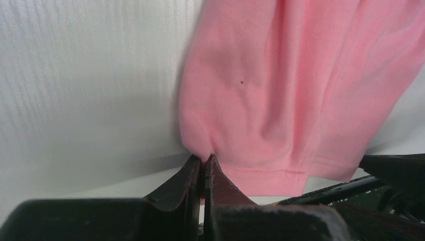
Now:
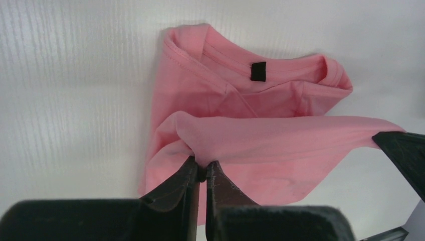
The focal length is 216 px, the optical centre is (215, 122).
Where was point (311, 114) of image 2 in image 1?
out of view
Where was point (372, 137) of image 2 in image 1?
out of view
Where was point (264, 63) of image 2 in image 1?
out of view
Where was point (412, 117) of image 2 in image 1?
out of view
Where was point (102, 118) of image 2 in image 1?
out of view
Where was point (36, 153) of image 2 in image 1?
out of view
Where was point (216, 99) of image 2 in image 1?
out of view
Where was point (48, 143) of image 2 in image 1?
out of view
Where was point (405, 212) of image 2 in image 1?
out of view
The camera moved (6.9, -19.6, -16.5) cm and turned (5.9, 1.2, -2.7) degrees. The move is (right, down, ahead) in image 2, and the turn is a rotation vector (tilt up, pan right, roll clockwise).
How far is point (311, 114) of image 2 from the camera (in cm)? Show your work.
Match in image 1: out of view, so can't triangulate
Estimated depth: about 25.4 cm
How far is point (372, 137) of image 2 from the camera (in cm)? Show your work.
Match in image 1: out of view, so can't triangulate
Estimated depth: about 21.3 cm
